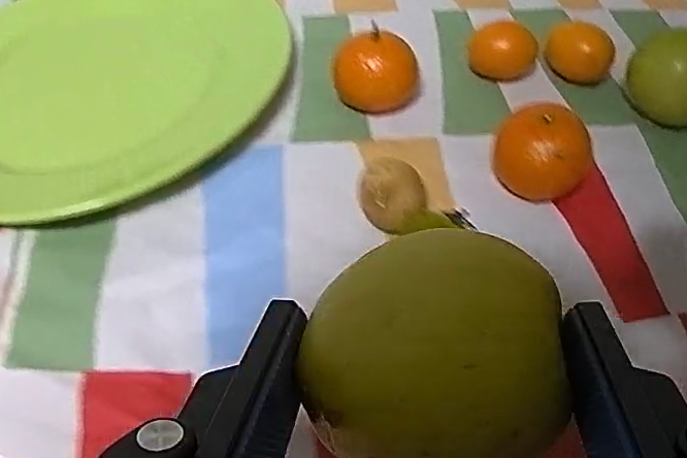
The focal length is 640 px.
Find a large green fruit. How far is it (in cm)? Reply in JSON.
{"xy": [674, 74], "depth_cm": 28.7}
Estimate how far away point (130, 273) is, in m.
0.218
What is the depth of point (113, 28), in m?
0.339
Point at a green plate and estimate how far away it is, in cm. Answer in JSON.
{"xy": [89, 93], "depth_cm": 29.3}
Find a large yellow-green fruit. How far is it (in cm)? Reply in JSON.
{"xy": [432, 382], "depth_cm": 9.1}
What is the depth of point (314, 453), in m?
0.177
